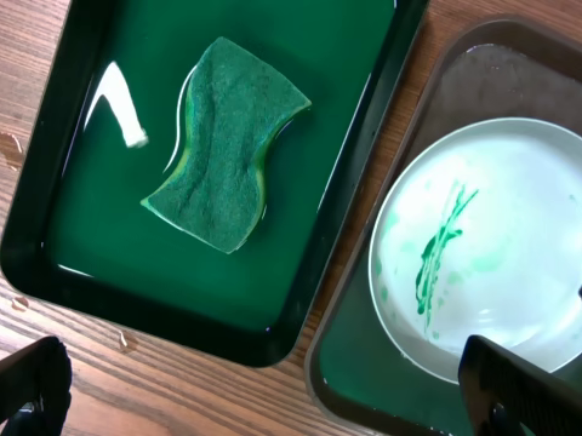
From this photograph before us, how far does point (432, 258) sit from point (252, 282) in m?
0.128

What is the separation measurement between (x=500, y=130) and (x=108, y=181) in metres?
0.263

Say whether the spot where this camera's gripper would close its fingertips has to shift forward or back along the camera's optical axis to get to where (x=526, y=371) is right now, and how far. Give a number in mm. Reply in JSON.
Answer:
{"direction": "back", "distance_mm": 18}

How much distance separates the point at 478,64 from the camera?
0.902 ft

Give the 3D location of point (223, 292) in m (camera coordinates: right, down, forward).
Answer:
(-0.047, 0.052, 0.272)

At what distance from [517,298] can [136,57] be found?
1.032 ft

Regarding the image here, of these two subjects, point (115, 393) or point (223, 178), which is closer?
point (223, 178)

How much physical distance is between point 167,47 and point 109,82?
1.73 inches

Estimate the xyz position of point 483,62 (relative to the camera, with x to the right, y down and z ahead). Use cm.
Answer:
(13.0, -10.6, 27.5)

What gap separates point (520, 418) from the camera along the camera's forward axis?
7.7cm

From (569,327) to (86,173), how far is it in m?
0.357

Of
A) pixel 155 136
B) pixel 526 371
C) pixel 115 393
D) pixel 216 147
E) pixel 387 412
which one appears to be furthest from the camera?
pixel 387 412

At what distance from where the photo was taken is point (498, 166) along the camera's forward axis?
0.919ft

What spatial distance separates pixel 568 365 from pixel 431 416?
112mm

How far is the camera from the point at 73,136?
246 mm

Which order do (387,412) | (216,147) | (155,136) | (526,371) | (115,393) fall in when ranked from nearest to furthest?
(526,371), (216,147), (155,136), (115,393), (387,412)

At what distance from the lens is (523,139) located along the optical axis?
10.87 inches

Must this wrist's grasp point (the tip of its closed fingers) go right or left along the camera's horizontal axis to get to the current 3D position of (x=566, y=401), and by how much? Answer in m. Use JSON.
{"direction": "right", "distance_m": 0.052}

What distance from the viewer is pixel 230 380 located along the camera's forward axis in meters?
0.285

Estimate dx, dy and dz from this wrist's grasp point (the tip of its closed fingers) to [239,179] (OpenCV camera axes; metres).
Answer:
(-0.024, -0.057, 0.141)

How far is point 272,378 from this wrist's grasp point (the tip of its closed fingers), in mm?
211

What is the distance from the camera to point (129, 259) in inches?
10.30

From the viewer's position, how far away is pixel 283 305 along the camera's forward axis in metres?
0.277

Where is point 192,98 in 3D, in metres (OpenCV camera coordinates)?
(-0.059, -0.070, 0.228)

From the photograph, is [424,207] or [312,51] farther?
[424,207]

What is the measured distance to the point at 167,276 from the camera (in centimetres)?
26.6

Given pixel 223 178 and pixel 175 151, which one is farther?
pixel 175 151
